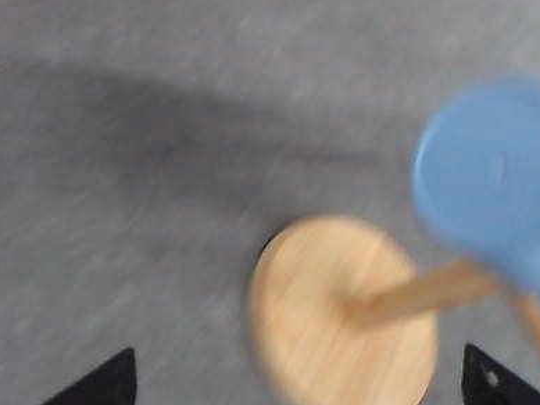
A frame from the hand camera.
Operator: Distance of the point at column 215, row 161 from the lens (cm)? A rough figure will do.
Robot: It's about 44 cm away.
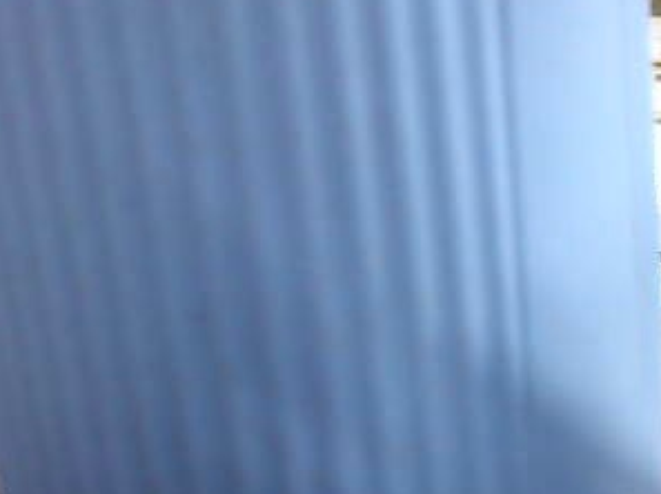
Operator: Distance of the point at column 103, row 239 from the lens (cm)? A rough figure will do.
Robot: It's about 7 cm away.
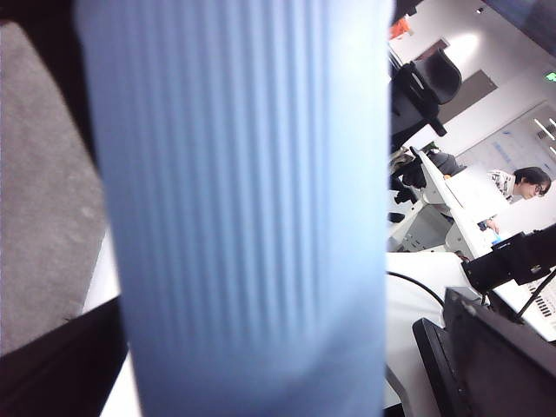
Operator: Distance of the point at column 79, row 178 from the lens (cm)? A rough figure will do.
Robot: It's about 37 cm away.
